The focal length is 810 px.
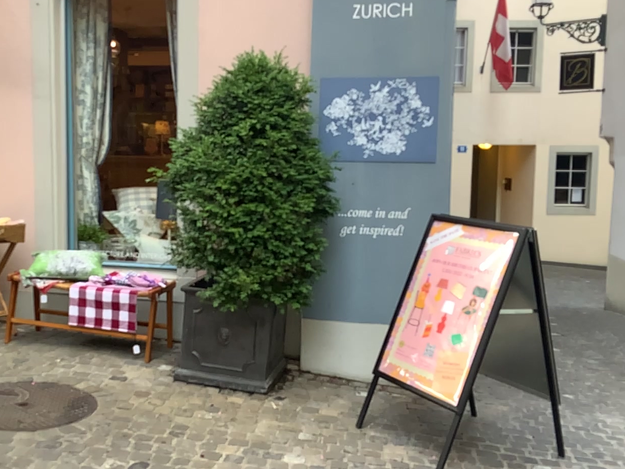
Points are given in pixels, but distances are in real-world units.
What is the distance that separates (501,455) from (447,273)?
0.88 metres

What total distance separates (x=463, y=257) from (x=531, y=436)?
1012 millimetres

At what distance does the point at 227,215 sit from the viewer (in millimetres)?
4087

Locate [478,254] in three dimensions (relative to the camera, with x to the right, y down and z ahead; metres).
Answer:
(0.78, 0.09, 3.89)

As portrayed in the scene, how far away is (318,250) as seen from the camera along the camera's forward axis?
431cm

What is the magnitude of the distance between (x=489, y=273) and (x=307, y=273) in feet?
3.34

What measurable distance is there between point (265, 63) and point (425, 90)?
3.25 feet

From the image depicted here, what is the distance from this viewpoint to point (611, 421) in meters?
4.59

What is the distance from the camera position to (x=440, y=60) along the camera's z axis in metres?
4.64

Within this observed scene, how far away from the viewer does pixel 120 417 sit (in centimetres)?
388

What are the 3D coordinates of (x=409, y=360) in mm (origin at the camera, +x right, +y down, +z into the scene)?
(458, 596, 3877)

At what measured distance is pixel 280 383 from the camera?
464cm

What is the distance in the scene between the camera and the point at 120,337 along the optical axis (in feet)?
15.9

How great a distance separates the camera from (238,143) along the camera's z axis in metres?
4.19

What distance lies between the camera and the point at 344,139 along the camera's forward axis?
481 cm

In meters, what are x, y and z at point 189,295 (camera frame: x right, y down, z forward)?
(-0.67, 0.33, 4.34)
